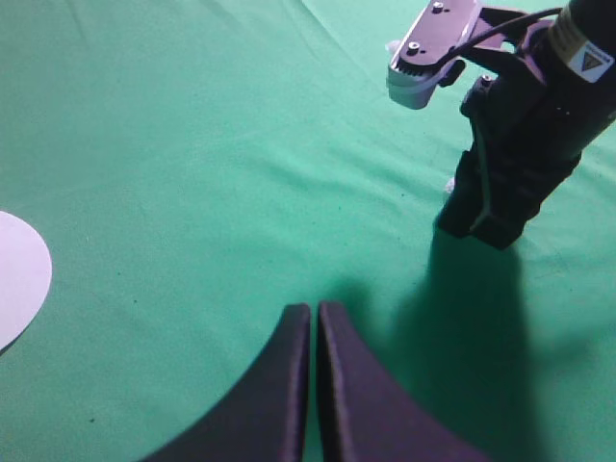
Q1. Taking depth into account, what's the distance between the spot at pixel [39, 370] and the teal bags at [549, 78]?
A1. no teal bags in this image

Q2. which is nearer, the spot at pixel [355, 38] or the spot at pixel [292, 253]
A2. the spot at pixel [292, 253]

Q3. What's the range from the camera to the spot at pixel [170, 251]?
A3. 323 millimetres

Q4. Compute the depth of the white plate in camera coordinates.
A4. 299 millimetres

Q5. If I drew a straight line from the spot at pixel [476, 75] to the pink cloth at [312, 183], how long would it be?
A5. can't see any pink cloth

